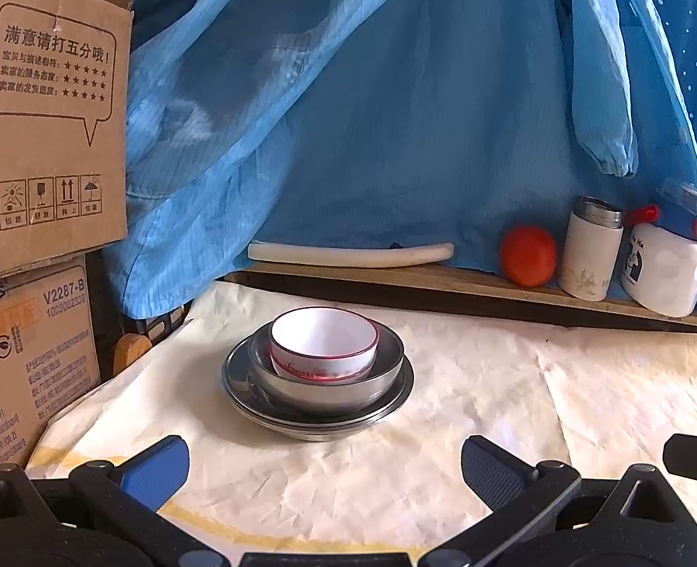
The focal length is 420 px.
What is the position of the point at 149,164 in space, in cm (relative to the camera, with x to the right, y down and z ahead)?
(-15.5, -9.8, 30.2)

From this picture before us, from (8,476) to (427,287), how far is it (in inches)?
17.26

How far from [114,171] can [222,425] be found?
0.219 m

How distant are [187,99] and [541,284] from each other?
0.407 metres

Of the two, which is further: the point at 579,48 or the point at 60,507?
the point at 579,48

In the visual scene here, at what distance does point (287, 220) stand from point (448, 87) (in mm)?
250

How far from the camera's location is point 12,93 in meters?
0.167

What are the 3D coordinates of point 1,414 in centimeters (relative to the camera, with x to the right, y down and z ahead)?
(-23.6, 8.1, 20.6)

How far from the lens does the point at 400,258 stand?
18.80 inches

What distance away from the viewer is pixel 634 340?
443 mm

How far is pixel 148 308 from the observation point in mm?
381

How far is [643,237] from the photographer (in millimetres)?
413

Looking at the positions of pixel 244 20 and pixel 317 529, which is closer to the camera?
pixel 317 529

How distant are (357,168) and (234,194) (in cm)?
15.2

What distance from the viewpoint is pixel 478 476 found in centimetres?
12.3

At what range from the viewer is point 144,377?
32.7 cm

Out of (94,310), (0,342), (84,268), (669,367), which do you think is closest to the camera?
(0,342)

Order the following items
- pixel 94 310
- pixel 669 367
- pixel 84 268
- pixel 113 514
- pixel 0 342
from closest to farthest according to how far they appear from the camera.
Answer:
pixel 113 514 < pixel 0 342 < pixel 84 268 < pixel 94 310 < pixel 669 367

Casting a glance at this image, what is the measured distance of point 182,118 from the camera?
31.4 cm

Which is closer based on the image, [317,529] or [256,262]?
[317,529]

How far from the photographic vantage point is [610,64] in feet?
1.036

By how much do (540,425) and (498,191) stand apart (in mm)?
267

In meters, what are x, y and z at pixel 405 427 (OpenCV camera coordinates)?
(0.048, 0.117, 0.334)
